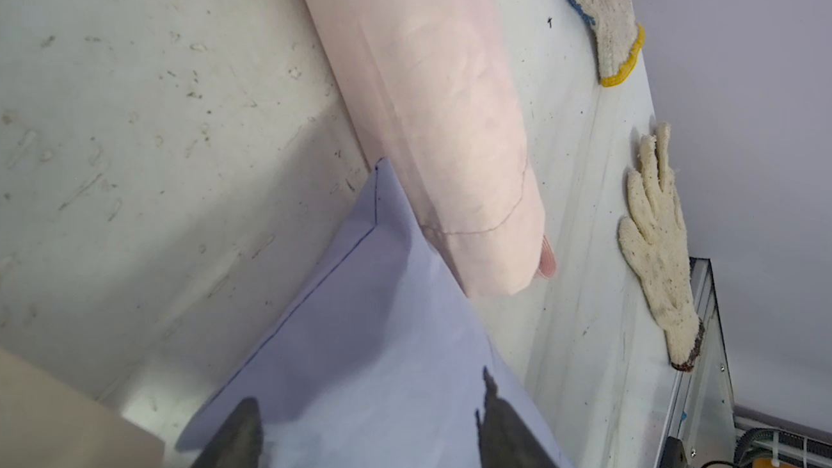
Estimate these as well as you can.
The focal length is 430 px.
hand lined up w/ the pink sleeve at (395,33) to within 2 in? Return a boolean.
False
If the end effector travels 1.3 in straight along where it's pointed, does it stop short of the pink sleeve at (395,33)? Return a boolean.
True
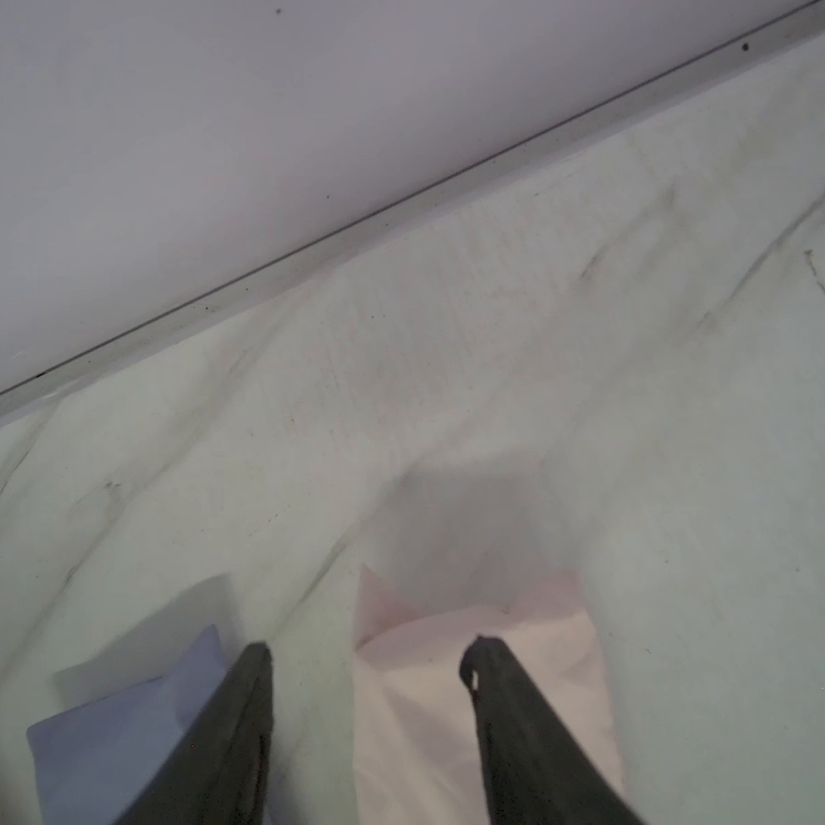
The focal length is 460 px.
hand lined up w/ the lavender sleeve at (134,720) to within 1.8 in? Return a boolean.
False
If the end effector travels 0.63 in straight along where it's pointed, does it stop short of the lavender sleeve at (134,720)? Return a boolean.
True
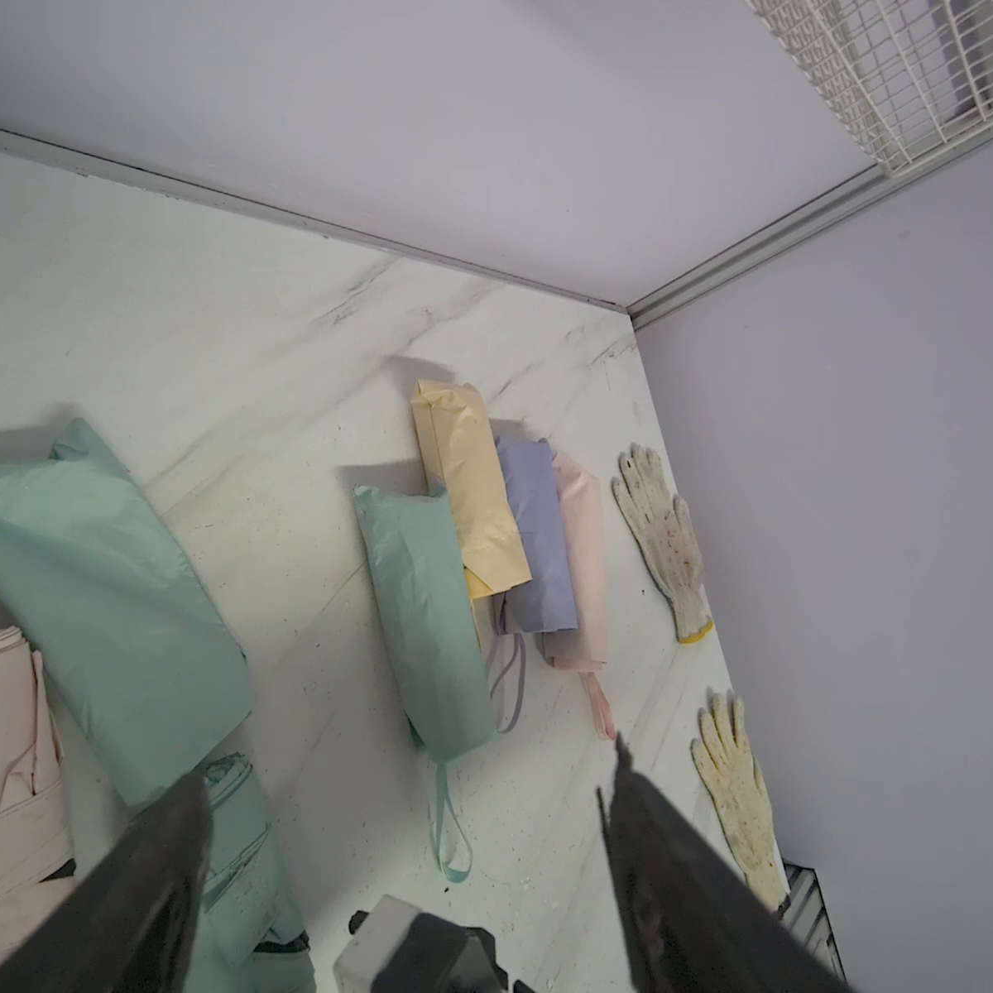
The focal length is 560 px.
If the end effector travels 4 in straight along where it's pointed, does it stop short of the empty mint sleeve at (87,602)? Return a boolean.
True
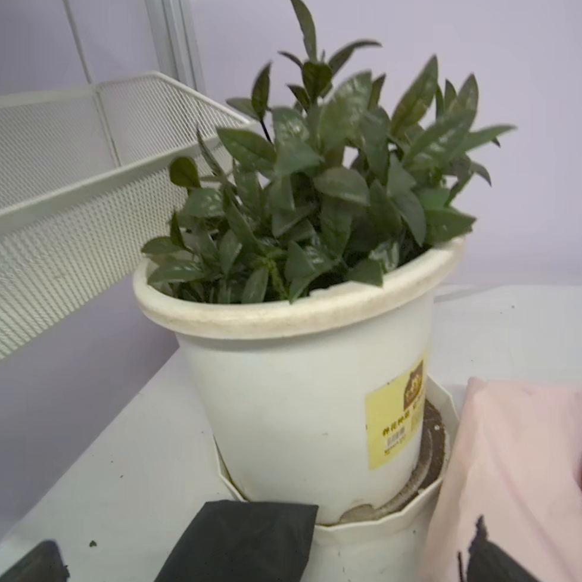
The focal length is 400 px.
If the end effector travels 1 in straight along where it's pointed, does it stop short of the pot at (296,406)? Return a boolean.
True
